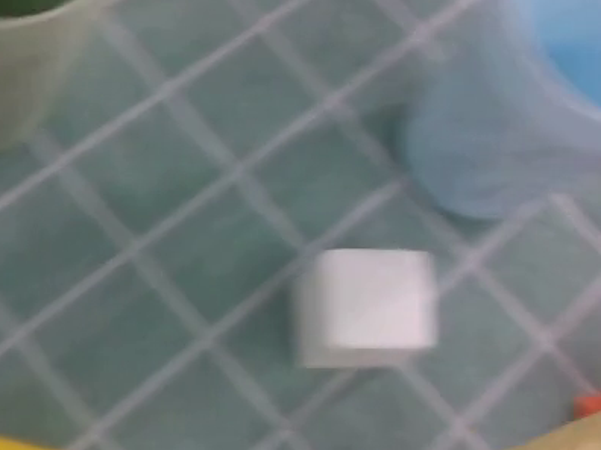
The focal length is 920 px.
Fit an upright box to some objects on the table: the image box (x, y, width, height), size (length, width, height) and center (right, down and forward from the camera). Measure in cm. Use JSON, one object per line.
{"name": "white cube", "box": [294, 248, 145, 120], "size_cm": [4.3, 3.5, 2.8], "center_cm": [1.8, 3.1, 31.3]}

